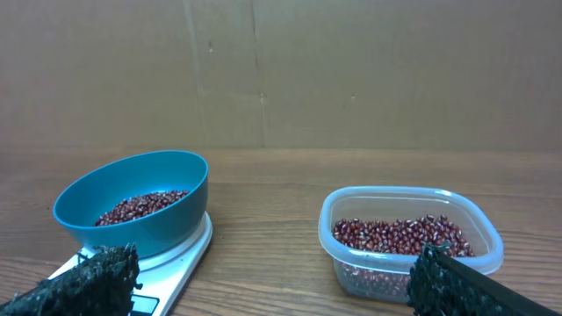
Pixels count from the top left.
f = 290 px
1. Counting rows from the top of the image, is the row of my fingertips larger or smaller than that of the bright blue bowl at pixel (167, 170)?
larger
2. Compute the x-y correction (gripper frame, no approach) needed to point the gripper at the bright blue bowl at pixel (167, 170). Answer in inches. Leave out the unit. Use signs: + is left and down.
[+6.3, +4.5]
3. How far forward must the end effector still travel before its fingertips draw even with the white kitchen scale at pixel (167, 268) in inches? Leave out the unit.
6.3
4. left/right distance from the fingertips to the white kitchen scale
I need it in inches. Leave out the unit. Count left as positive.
+4.9
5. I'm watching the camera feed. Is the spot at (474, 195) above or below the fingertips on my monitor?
above
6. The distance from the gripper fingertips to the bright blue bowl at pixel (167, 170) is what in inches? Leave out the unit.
13.7
